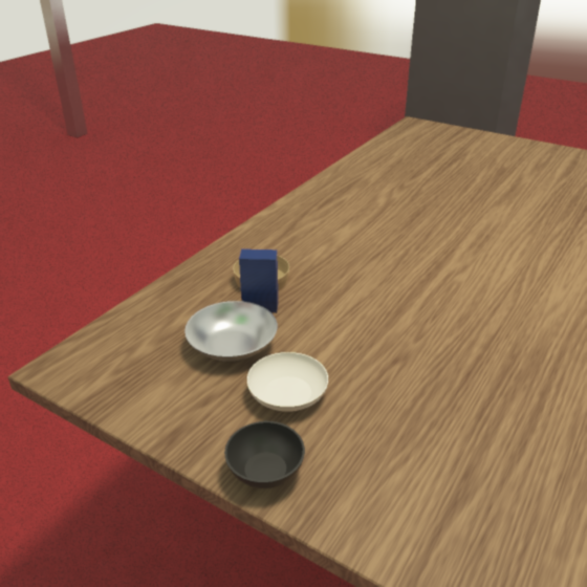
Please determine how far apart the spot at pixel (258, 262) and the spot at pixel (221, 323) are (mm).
129 mm

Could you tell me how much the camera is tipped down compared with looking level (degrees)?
34°

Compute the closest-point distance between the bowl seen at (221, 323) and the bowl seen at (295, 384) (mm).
18 mm

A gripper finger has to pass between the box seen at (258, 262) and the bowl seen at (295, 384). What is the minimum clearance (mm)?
158 mm

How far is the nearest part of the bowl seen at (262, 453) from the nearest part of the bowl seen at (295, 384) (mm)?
41 mm

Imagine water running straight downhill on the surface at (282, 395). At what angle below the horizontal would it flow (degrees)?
0°

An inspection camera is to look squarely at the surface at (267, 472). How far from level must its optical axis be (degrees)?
90°

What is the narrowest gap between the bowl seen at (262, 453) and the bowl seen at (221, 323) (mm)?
155 mm

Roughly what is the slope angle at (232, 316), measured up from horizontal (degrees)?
44°

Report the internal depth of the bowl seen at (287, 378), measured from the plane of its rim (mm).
29 mm

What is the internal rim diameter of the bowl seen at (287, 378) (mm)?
124 mm

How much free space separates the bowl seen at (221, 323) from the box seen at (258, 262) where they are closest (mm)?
20 mm

